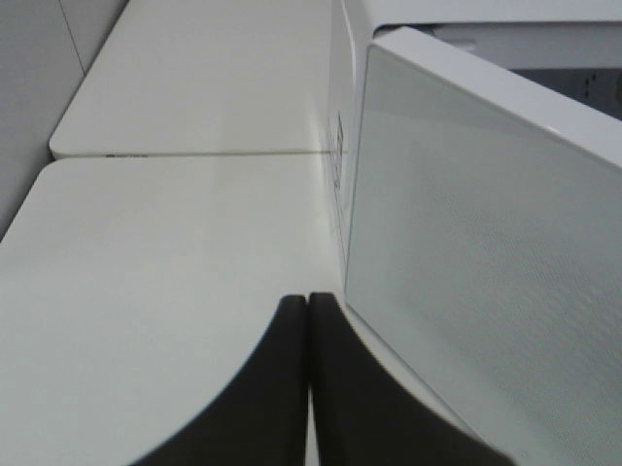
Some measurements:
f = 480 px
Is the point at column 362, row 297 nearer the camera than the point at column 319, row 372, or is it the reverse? Comparing the point at column 362, row 297 with the point at column 319, row 372, the nearer to the camera is the point at column 319, row 372.
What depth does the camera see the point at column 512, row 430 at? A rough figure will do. Measured from the camera, the point at column 512, row 430 is 31 cm away.
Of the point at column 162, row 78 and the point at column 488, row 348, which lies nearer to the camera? Comparing the point at column 162, row 78 and the point at column 488, row 348, the smaller distance from the camera belongs to the point at column 488, row 348.
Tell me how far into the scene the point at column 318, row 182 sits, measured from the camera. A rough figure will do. In this image, the depth of the point at column 318, row 182 is roughly 57 cm.
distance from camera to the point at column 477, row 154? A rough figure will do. As far as I can tell, the point at column 477, row 154 is 24 cm from the camera.
